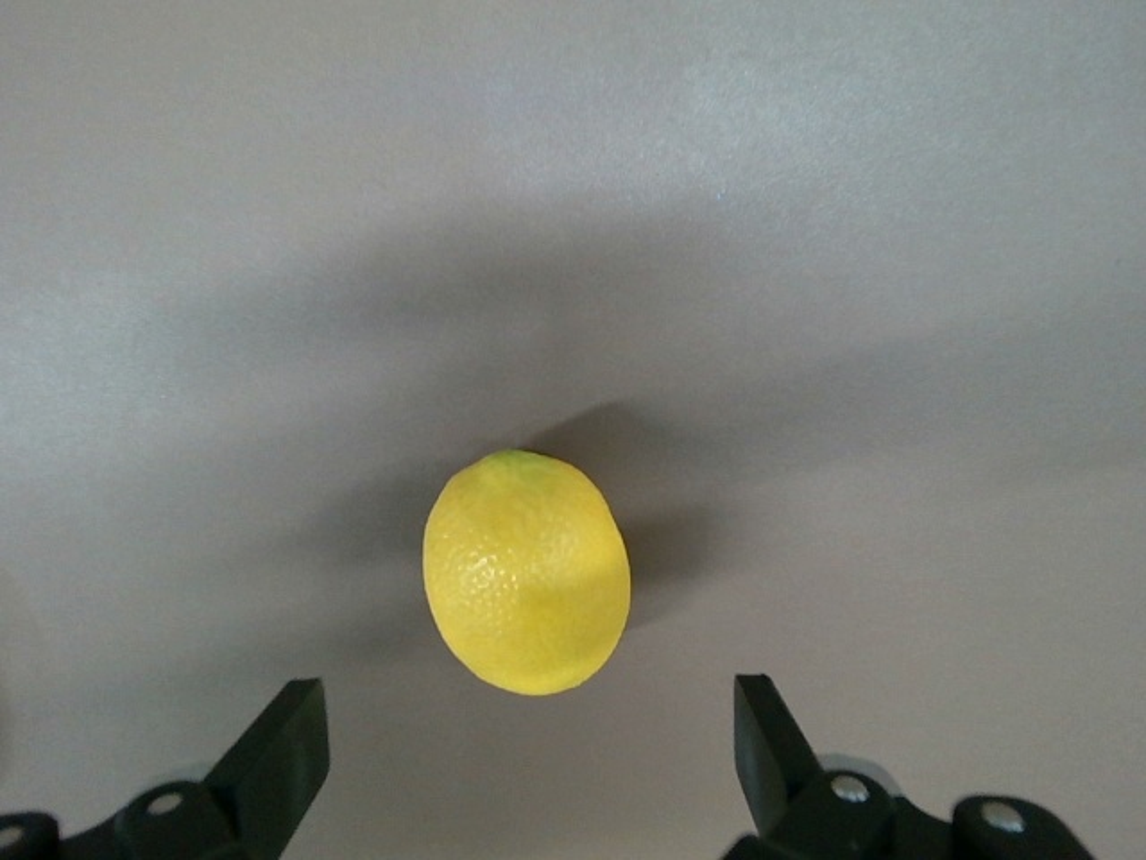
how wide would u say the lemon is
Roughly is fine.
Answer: About 6 centimetres.
